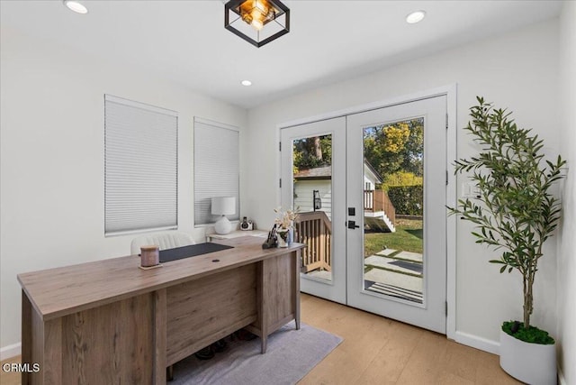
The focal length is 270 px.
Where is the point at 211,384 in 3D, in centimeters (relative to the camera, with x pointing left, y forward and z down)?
(53, 190, 133)

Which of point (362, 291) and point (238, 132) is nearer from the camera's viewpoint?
point (362, 291)

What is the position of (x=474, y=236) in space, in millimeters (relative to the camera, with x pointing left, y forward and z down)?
(-1619, 2369, 382)

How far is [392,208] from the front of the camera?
289cm

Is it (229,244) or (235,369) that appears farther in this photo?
(229,244)

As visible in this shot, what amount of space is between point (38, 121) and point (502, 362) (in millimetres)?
4255

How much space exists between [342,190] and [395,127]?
899mm

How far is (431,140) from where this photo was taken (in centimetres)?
260

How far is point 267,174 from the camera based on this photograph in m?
4.06

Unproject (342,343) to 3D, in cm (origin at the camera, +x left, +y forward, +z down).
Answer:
(-49, 246, 135)

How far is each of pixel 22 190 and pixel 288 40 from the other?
2.61m

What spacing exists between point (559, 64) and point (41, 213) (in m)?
4.34

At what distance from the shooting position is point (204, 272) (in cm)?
177

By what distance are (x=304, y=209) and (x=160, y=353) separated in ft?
7.66

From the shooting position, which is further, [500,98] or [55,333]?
[500,98]

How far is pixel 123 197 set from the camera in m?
2.96

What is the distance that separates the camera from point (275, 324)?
2.44m

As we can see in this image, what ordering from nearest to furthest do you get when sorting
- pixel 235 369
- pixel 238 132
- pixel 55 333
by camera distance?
pixel 55 333 < pixel 235 369 < pixel 238 132

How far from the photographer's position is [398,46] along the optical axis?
2.50 m

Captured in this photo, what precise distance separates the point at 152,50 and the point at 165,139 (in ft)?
3.35

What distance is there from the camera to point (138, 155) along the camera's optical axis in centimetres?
307

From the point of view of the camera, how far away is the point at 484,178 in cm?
213

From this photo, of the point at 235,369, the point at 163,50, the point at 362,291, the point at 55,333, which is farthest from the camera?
the point at 362,291
